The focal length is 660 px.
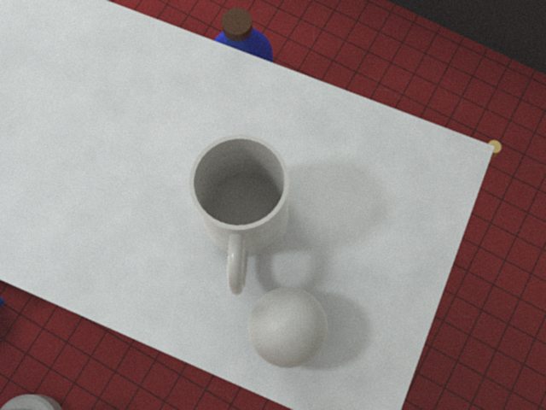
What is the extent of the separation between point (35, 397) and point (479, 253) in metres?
0.542

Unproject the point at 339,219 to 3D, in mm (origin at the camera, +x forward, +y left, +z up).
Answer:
(522, -53, -12)

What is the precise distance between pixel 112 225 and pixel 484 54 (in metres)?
0.583

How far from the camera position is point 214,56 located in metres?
0.564

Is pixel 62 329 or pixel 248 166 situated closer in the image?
pixel 248 166

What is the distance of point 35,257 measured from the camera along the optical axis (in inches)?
20.38

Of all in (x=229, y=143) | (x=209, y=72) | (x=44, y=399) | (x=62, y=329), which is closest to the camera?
(x=229, y=143)

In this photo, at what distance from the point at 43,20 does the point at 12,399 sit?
0.419 metres

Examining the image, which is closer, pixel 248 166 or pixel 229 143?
pixel 229 143

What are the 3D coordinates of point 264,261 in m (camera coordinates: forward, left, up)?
(0.514, 0.007, -0.044)

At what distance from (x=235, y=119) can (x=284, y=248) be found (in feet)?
0.382

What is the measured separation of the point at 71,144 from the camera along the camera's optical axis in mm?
544

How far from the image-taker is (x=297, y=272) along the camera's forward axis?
511 millimetres

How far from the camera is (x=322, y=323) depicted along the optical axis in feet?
1.501

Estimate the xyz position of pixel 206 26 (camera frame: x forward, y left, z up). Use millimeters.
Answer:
(897, 90, 242)

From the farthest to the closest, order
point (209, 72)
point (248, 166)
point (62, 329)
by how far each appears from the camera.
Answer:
point (62, 329) > point (209, 72) > point (248, 166)

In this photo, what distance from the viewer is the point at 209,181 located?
493mm

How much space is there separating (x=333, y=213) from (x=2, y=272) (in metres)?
0.262

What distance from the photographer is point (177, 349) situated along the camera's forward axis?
0.496 m

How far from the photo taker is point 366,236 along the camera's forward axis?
0.518m

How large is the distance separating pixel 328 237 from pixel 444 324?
1.079ft

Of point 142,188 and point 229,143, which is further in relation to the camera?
point 142,188

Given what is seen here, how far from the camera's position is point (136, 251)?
518mm
